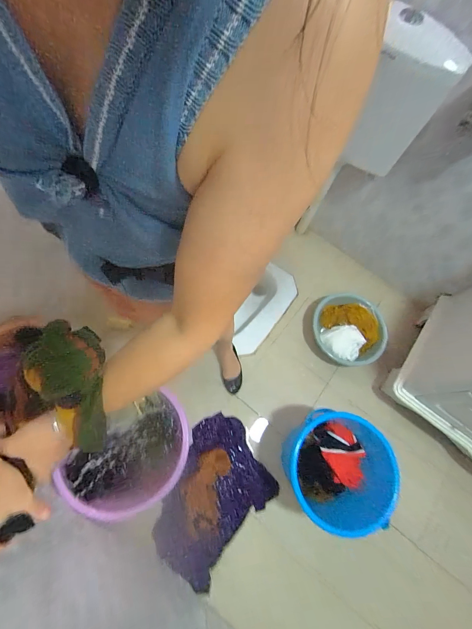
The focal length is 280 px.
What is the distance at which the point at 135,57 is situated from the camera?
0.140 m

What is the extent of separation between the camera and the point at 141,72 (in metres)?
0.144

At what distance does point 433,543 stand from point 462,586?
0.129 metres

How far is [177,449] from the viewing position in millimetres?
922

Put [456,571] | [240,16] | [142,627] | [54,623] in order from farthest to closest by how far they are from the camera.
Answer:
[456,571], [142,627], [54,623], [240,16]

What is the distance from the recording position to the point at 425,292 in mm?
1169

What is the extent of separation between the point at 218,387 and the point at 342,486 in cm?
54.8

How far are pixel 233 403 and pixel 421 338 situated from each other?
792 millimetres

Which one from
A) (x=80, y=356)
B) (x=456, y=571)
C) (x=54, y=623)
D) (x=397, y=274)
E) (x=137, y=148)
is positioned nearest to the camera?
(x=137, y=148)

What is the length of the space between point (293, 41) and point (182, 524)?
120.1cm

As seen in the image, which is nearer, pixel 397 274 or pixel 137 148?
pixel 137 148

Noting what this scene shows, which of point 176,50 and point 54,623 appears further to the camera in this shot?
point 54,623

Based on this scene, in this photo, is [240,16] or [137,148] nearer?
[240,16]

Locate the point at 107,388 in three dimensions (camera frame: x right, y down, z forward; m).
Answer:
(-0.139, 0.080, 0.306)

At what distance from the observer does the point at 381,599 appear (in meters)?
0.936

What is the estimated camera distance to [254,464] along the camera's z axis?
1.026m

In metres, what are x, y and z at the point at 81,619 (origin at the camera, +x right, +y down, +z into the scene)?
(-0.319, 0.630, 0.582)

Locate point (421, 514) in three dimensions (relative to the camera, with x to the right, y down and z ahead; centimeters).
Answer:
(67.3, 72.8, 102.4)

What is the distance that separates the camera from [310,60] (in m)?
0.161

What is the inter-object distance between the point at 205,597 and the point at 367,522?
1.875 ft

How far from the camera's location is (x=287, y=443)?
3.414ft

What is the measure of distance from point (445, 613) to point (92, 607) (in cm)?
109.5

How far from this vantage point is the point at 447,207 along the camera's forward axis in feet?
3.625
